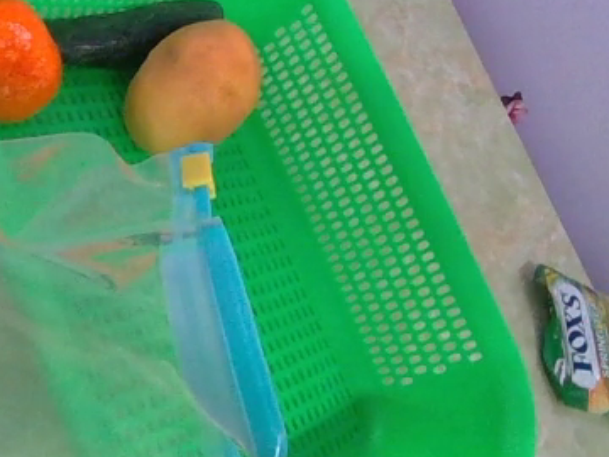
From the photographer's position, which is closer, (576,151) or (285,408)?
(285,408)

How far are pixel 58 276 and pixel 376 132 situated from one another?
227 millimetres

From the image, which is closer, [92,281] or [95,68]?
[92,281]

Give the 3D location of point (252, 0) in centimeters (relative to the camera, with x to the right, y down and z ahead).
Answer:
(-3.4, -14.9, 44.0)

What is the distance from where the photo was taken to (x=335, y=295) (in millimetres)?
438

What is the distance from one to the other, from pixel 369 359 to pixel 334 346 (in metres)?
0.024

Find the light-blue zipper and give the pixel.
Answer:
(230,324)

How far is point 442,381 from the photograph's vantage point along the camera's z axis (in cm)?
40.6

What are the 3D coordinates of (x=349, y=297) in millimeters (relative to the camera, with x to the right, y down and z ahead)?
(29, 45, 435)

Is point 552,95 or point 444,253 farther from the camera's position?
point 552,95

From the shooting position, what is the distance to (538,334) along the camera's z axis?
605 mm

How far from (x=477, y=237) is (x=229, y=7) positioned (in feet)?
0.992

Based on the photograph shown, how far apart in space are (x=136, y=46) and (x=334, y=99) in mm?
126

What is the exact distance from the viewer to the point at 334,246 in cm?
43.7

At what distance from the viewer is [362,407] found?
0.427 m

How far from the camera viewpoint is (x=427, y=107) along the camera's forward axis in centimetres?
63.9

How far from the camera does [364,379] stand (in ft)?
1.418

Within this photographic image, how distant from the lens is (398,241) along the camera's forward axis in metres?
0.417
